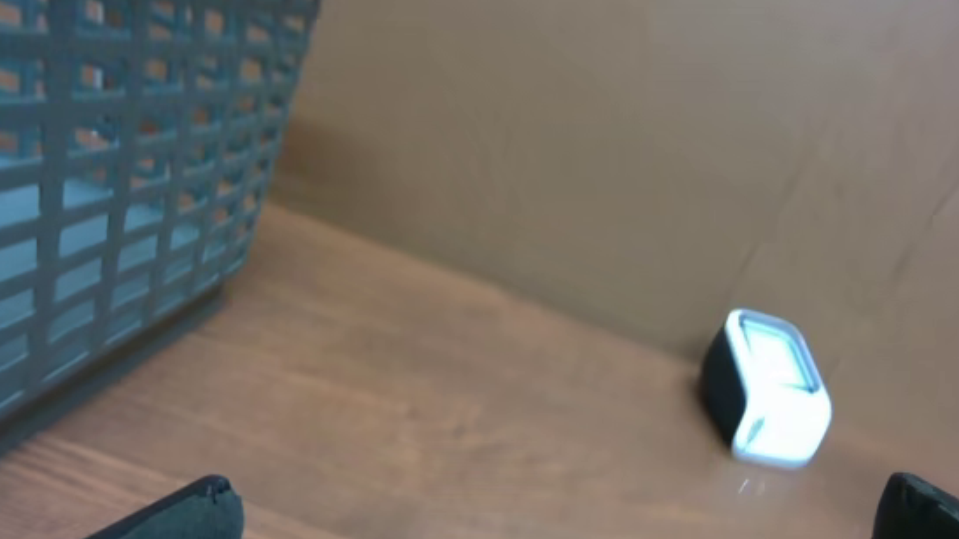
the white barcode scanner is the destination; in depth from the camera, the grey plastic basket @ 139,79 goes farther
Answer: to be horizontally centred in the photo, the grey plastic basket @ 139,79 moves right.
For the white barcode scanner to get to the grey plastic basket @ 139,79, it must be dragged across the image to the left.
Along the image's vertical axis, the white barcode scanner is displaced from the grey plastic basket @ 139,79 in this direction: down.
